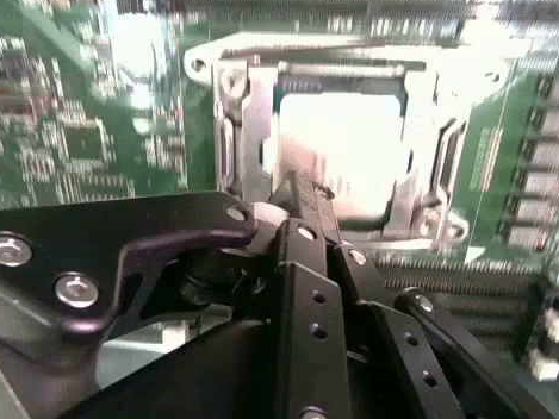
Input: which is deeper the cpu seen at (348, 147) or pixel (534, 283)
Answer in a sentence.
Output: Pixel (534, 283) is the farther one.
Input: which is deeper pixel (463, 105) or pixel (224, 391)
Answer in a sentence.
Output: Pixel (463, 105) is the farther one.
Input: which is deeper pixel (128, 151) or pixel (24, 227)
Answer in a sentence.
Output: Pixel (128, 151) is the farther one.
